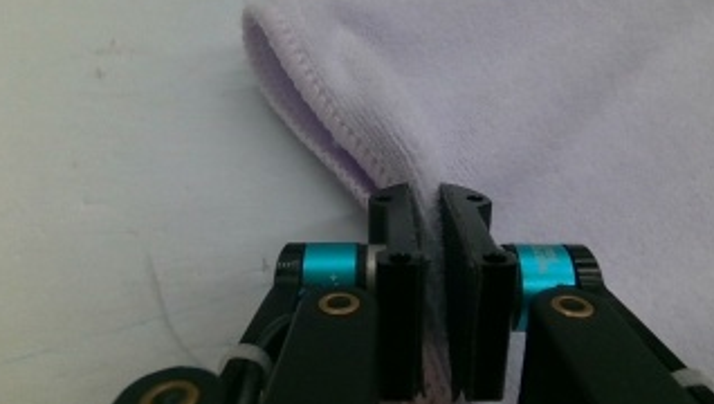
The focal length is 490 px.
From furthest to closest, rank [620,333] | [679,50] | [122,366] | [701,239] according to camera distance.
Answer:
[679,50] > [701,239] > [122,366] > [620,333]

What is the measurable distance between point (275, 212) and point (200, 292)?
2.5 cm

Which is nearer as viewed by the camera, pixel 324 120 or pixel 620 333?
pixel 620 333

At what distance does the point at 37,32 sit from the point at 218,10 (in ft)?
0.163

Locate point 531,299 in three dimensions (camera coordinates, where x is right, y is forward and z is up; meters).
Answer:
(0.028, 0.078, -0.016)

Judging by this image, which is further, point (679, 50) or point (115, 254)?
point (679, 50)

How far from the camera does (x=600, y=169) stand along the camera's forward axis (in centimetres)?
12.8

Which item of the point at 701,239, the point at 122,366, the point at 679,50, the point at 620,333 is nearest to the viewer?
the point at 620,333

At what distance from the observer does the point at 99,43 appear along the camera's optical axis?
13.8cm

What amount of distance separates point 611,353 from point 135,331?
0.086m

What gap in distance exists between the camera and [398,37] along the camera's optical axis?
0.458 feet

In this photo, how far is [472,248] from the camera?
8.0 cm

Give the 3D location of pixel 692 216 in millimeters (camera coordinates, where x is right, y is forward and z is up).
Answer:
(86, 121, -4)

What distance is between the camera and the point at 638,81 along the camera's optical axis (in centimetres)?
15.8

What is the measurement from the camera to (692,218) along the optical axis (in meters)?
0.120

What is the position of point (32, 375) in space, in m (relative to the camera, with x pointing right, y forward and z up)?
(-0.060, 0.092, -0.032)

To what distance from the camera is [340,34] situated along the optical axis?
13.0 cm

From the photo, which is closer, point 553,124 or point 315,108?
point 315,108

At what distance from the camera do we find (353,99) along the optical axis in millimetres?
111

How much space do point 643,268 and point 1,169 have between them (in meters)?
0.147

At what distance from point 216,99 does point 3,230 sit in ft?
0.187

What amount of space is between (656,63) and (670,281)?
9.3 cm

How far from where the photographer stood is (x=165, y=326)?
0.100 metres
